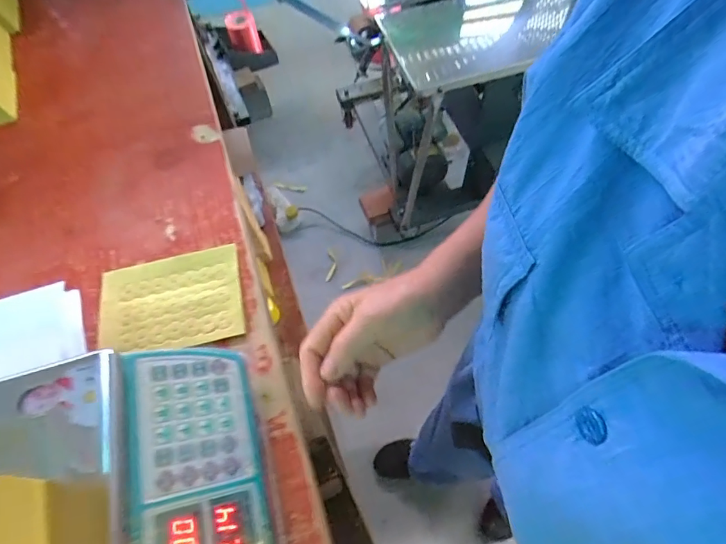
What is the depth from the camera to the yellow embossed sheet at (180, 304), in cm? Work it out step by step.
Opposite edges: (98, 320), (240, 288)
Physical size across the line of sight ≈ 16.8 cm
Size in pixels = √((240 - 98)² + (320 - 288)²) = 146 px
Focal length ≈ 430 px
Distance = focal length × physical size / size in pixels = 430 × 16.8 / 146 = 49.5 cm
